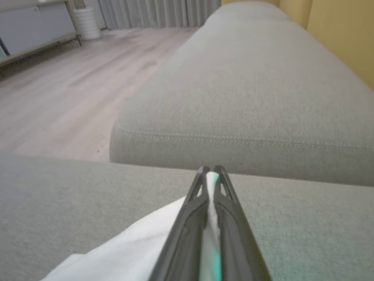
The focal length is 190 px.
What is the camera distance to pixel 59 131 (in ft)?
3.340

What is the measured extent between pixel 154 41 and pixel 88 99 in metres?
1.478

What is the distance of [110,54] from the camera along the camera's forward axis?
2.120m

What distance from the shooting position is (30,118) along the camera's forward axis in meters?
1.161

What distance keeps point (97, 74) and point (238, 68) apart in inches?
59.42

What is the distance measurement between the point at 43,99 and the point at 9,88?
0.507 m

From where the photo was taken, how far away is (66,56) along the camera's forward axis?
2212 millimetres

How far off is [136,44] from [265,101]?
7.899ft

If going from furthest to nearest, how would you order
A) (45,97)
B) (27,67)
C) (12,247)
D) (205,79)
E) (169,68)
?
1. (27,67)
2. (45,97)
3. (169,68)
4. (205,79)
5. (12,247)

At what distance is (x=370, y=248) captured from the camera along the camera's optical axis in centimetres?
11.6

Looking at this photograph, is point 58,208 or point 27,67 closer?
point 58,208

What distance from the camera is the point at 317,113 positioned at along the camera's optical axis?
0.302m

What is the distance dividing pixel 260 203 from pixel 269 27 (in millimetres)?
892

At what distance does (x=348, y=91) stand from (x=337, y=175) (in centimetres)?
19.0

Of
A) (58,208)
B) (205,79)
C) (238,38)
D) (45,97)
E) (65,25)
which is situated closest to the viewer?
(58,208)

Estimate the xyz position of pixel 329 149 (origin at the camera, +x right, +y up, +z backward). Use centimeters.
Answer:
(21.8, -1.2, -27.1)

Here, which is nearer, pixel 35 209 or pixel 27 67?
pixel 35 209

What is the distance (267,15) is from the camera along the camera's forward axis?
112.0 cm

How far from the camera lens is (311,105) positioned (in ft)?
1.039

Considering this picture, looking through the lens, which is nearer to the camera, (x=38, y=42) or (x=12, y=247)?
(x=12, y=247)

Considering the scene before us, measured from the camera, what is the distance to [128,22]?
3288mm

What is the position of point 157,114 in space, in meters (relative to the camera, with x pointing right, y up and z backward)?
(-0.053, 0.047, -0.363)

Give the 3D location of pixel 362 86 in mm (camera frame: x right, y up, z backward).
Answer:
(378, 120, -377)
